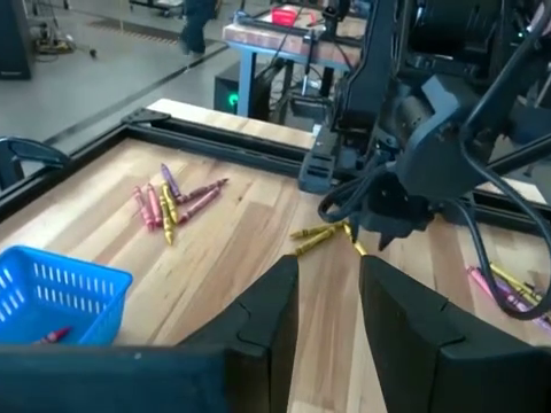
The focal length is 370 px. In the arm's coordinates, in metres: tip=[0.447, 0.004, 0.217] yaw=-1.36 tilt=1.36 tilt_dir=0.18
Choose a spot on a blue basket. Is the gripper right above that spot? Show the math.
Blue basket: pixel (10, 304)
Going straight down, the gripper lands: below the image
Offset right in the image ~ -0.234 m
Offset up in the image ~ 0.141 m
Image right, in the arm's axes = (cos(yaw), sin(yaw)) = (cos(-1.36), sin(-1.36)) = (0.209, -0.978)
Image up, in the arm's axes = (-sin(yaw), cos(yaw)) = (0.978, 0.209)
Move = offset right * image right + offset up * image up = -0.234 * (0.209, -0.978) + 0.141 * (0.978, 0.209) = (0.089, 0.258) m
New position = tip + move = (0.447, 0.004) + (0.089, 0.258) = (0.536, 0.262) m
Length of the move = sqrt(0.089**2 + 0.258**2) = 0.273 m
Lined up (within 0.02 m)? 0.273 >= 0.02, so no
